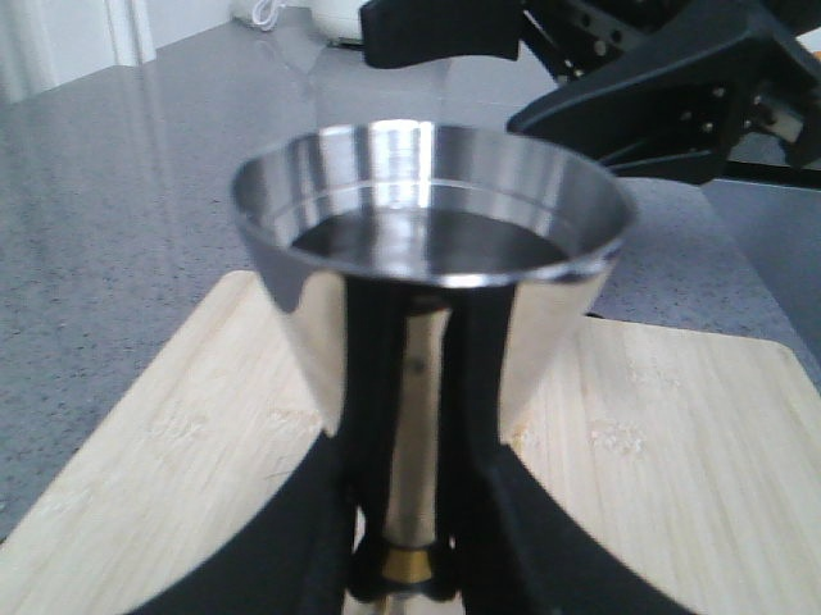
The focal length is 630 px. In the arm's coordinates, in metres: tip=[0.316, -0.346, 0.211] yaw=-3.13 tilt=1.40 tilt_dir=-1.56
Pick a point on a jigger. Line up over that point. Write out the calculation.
Jigger: at (431, 256)
Going straight down, the gripper lands at: (408, 461)
Error right in the picture: about 0.002 m
Error up in the picture: about -0.002 m
Picture right, in the arm's axes = (cos(yaw), sin(yaw)) = (cos(-3.13), sin(-3.13)) = (-1.000, -0.012)
Picture up, in the arm's axes = (-sin(yaw), cos(yaw)) = (0.012, -1.000)
Move = error right * picture right + error up * picture up = 0.002 * (-1.000, -0.012) + (-0.002) * (0.012, -1.000) = (-0.002, 0.002) m
Goal = tip + move = (0.316, -0.346) + (-0.002, 0.002) = (0.314, -0.344) m
Distance to move = sqrt((-0.002)^2 + 0.002^2) = 0.003 m
Lined up already (within 0.02 m)? 0.003 < 0.02, so yes
